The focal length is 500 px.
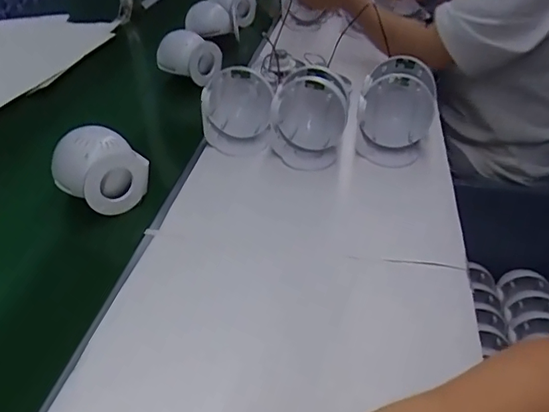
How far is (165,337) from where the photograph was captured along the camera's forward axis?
70.9 cm

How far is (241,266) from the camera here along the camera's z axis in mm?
661

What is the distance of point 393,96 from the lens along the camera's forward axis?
716 millimetres

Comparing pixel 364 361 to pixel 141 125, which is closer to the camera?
pixel 364 361

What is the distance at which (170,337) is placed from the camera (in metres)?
0.710

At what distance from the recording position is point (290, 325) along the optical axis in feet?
2.233

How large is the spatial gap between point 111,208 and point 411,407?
0.448 metres

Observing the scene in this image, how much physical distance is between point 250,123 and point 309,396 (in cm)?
43.2

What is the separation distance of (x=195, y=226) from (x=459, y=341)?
363 mm

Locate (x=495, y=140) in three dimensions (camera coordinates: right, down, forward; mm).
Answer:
(422, -125, 952)

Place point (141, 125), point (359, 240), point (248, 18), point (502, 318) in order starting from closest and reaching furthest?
point (359, 240) → point (502, 318) → point (248, 18) → point (141, 125)

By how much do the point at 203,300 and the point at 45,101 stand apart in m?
0.604

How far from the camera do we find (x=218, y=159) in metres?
0.754

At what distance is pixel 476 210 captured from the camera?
98.9 cm

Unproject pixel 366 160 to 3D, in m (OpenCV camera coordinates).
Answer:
(0.138, -0.068, 0.749)

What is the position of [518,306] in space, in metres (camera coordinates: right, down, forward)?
(0.475, 0.195, 0.971)

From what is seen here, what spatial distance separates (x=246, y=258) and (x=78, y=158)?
253 mm

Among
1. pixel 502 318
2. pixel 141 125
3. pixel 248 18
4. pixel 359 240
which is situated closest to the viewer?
pixel 359 240

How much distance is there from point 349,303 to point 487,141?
527 millimetres

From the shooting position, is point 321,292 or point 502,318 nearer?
point 321,292

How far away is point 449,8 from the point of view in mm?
801

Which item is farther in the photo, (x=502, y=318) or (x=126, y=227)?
(x=502, y=318)

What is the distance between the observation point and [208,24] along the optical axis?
120.0cm
